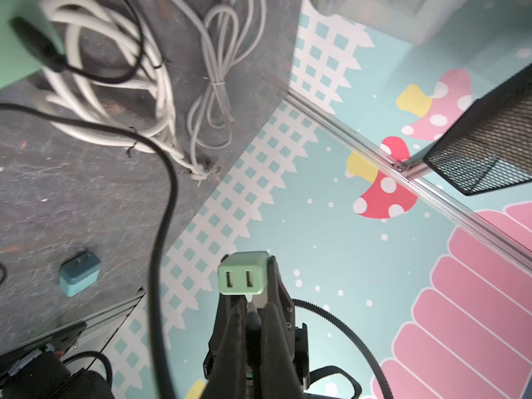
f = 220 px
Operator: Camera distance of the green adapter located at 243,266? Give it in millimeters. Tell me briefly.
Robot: That's 214 mm.
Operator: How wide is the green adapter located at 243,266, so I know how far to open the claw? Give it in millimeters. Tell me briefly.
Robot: 49 mm or so.
